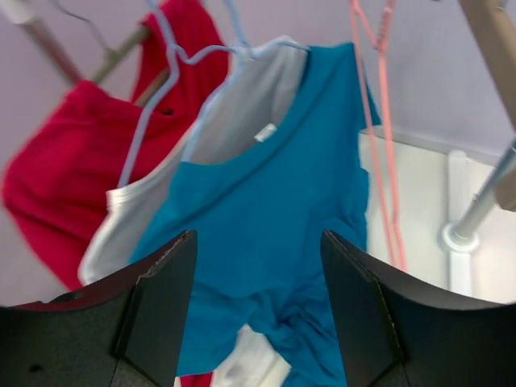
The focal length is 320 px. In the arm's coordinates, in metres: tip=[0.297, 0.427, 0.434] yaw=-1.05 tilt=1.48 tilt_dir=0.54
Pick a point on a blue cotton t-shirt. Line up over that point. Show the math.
Blue cotton t-shirt: pixel (260, 207)
Going straight down, the gripper lands at: (316, 357)
Error right in the image: about -0.040 m
Error up in the image: about 0.139 m
Image right, in the arm's axes = (cos(yaw), sin(yaw)) = (cos(-1.05), sin(-1.05)) = (0.498, -0.867)
Image up, in the arm's axes = (-sin(yaw), cos(yaw)) = (0.867, 0.498)
Move = error right * image right + error up * image up = -0.040 * (0.498, -0.867) + 0.139 * (0.867, 0.498) = (0.101, 0.104) m
Goal = tip + move = (0.297, 0.427) + (0.101, 0.104) = (0.398, 0.531) m
Length of the move = sqrt(0.101^2 + 0.104^2) = 0.145 m
Lined up before moving (within 0.02 m)? 0.145 >= 0.02, so no
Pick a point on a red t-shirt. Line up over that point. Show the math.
Red t-shirt: pixel (58, 181)
Going straight down, the gripper lands at: (316, 357)
Error right in the image: about -0.186 m
Error up in the image: about 0.096 m
Image right, in the arm's axes = (cos(yaw), sin(yaw)) = (cos(-1.05), sin(-1.05)) = (0.498, -0.867)
Image up, in the arm's axes = (-sin(yaw), cos(yaw)) = (0.867, 0.498)
Move = error right * image right + error up * image up = -0.186 * (0.498, -0.867) + 0.096 * (0.867, 0.498) = (-0.009, 0.209) m
Goal = tip + move = (0.297, 0.427) + (-0.009, 0.209) = (0.288, 0.636) m
Length of the move = sqrt((-0.009)^2 + 0.209^2) = 0.209 m
Lined up before moving (within 0.02 m)? 0.209 >= 0.02, so no
